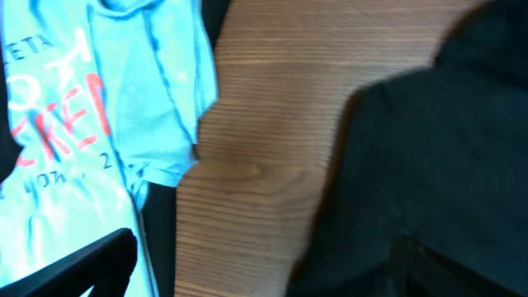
Left/right offset of the black garment seen at 431,184 with respect to the end effector? Round it. Answer in a sentence.
=> Centering the tool tip on the black garment seen at 431,184 calls for a sideways translation of 13 cm to the right.
How far in the gripper's pointing direction does the black garment seen at 431,184 lie beyond the fingertips? Round it. Answer in a sentence.
=> Measured along the approach axis, the fingertips are short of the black garment seen at 431,184 by 10 cm.
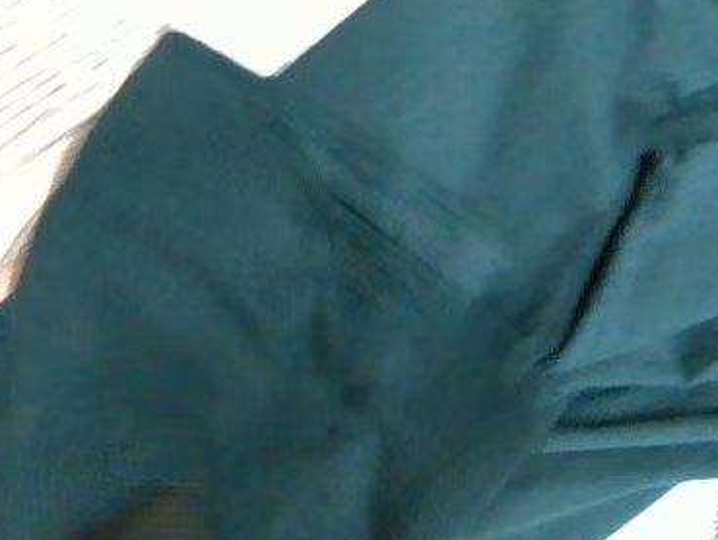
Left/right offset of the dark cloth seen at 621,226 with respect to the end effector? Round it. Answer in a sentence.
=> Centering the tool tip on the dark cloth seen at 621,226 calls for a sideways translation of 6 cm to the right.
How far in the gripper's pointing direction does the dark cloth seen at 621,226 lie beyond the fingertips? Round it. Answer in a sentence.
=> Measured along the approach axis, the fingertips are short of the dark cloth seen at 621,226 by 13 cm.
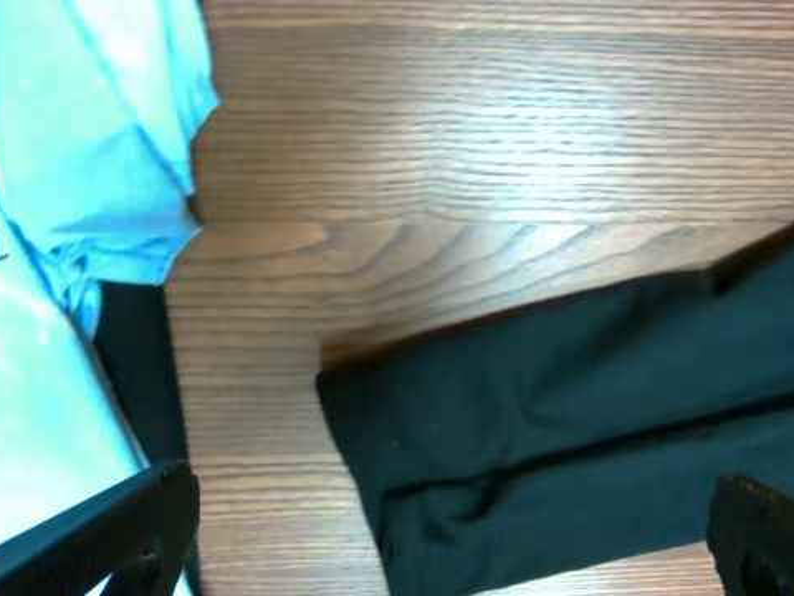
Left/right offset of the black garment seen at 541,431 with respect to the end effector? Round it. Answer in a sentence.
=> Centering the tool tip on the black garment seen at 541,431 calls for a sideways translation of 5 cm to the right.
How far in the gripper's pointing direction does the black fabric seen at 133,338 lie beyond the fingertips? Round it. Answer in a sentence.
=> Measured along the approach axis, the fingertips are short of the black fabric seen at 133,338 by 15 cm.
